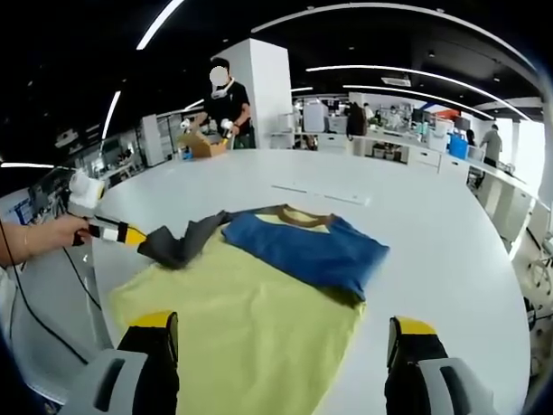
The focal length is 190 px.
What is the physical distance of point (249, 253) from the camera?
1.046 feet

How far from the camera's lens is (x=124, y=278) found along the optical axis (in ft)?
0.92

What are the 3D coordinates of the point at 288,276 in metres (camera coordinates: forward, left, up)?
(0.266, -0.018, -0.100)

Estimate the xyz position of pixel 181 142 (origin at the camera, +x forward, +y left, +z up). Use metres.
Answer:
(1.348, 0.764, 0.542)

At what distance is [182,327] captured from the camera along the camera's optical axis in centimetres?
18.9

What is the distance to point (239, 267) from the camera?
292mm

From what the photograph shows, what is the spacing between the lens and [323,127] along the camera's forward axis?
7.493ft

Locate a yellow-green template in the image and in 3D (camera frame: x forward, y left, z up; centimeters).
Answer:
(246, 327), at (19.2, 3.7, -14.1)

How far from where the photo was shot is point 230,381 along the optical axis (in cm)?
12.7

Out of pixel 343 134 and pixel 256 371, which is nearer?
pixel 256 371

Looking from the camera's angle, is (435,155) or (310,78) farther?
(310,78)

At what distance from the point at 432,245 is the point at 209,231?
1.476 ft

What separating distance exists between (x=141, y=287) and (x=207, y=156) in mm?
1247

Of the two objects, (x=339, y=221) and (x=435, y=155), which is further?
(x=435, y=155)

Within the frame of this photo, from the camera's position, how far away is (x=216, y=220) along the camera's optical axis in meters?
0.39

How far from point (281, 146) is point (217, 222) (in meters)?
2.84

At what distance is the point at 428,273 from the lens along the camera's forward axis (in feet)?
0.73

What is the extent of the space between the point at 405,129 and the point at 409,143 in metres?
3.47
